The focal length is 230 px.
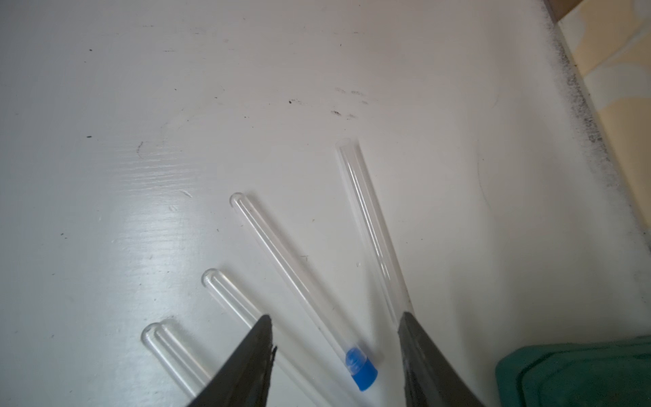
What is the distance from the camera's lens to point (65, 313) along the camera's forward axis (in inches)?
6.37

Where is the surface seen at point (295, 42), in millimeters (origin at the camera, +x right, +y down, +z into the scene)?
(-37, -152, 238)

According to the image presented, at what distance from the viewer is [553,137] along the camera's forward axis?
24.0cm

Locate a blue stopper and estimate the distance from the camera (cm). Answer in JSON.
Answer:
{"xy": [361, 370], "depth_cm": 16.1}

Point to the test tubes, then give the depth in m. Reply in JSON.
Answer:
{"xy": [299, 271], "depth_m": 0.182}

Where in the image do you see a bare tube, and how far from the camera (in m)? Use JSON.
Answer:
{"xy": [370, 218], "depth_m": 0.198}

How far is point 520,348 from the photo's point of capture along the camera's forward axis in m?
0.174

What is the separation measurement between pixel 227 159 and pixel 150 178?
0.206ft

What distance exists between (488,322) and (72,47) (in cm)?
43.4

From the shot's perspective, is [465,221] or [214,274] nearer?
[214,274]

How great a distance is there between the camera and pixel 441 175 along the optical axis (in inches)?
8.47

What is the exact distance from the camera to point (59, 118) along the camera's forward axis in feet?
0.644

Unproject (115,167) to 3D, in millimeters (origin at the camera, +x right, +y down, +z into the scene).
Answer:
(-180, -25, 190)

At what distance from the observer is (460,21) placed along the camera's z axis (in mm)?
268

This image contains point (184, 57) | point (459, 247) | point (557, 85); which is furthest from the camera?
point (557, 85)

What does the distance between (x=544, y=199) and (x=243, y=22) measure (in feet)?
1.131

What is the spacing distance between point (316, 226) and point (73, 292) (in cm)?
18.1

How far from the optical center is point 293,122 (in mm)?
215

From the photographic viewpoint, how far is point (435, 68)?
0.809ft
